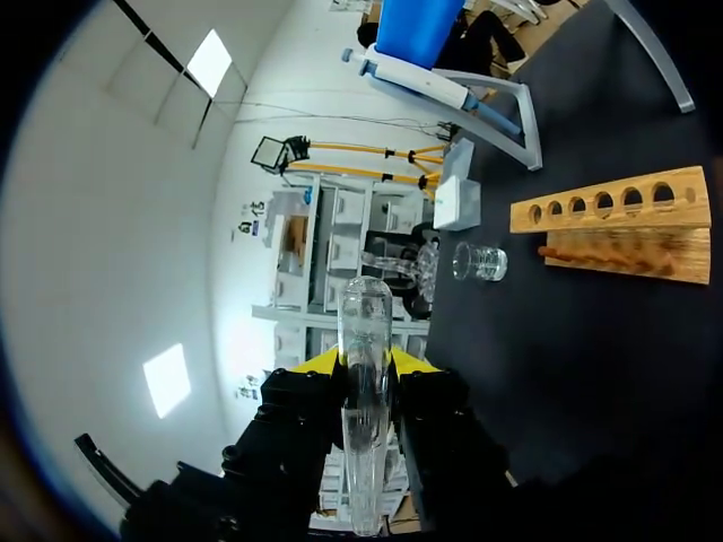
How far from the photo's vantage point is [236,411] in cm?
237.9

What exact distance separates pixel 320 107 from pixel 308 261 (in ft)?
5.80

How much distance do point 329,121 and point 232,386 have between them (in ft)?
10.95

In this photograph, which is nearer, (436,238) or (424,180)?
(436,238)

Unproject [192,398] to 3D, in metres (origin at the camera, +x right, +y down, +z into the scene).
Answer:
(-1.924, 1.487, 1.806)

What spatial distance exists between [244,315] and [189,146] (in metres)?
1.84

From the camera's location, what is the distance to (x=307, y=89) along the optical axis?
2.19 m

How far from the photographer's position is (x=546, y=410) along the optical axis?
0.20 m

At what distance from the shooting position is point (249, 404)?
2.38 metres

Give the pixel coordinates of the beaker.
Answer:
[480,261]

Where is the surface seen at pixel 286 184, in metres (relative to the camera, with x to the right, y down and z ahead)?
(-0.813, -0.815, 2.254)

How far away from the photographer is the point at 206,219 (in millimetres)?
2110

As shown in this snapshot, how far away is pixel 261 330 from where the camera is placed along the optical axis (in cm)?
233.0

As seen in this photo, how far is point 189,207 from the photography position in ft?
5.84

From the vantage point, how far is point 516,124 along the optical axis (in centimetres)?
31.0

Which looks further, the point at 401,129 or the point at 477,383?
the point at 401,129

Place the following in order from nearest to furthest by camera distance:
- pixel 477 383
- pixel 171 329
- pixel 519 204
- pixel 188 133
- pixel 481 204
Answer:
pixel 519 204 < pixel 477 383 < pixel 481 204 < pixel 188 133 < pixel 171 329

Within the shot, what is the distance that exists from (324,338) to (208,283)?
1.56m
